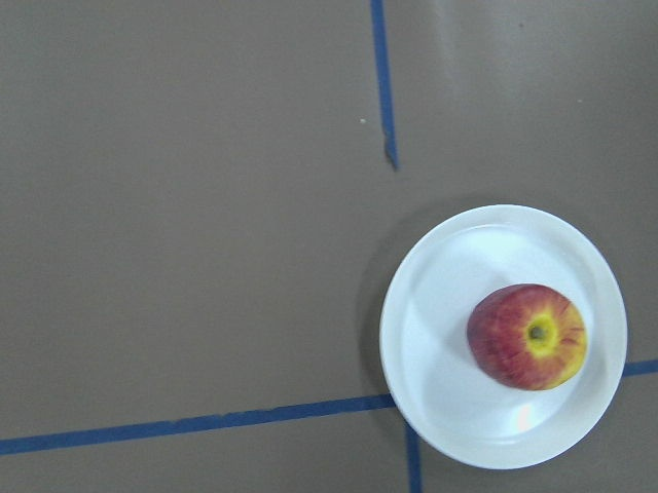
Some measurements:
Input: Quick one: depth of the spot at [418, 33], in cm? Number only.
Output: 37.8
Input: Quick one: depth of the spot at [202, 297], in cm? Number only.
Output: 34.0
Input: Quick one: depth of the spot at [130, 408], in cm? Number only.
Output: 32.8
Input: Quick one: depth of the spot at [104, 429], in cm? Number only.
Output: 32.5
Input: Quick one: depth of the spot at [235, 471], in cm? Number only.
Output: 33.1
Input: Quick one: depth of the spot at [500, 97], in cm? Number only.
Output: 38.0
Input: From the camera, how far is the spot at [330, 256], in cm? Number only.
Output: 35.3
